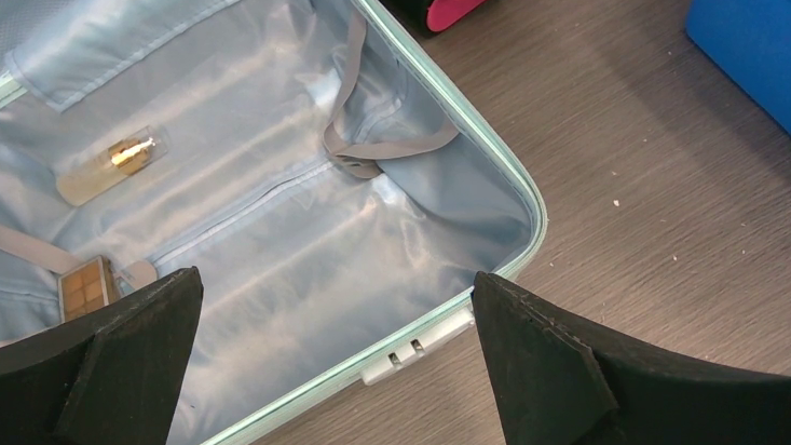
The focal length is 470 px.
Taking the blue plastic tub at (746, 9) as reference, does the luggage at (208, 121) lie to the right or left of it in the picture? left
Moving the blue plastic tub at (746, 9) toward the luggage: up or down, as seen in the picture? down
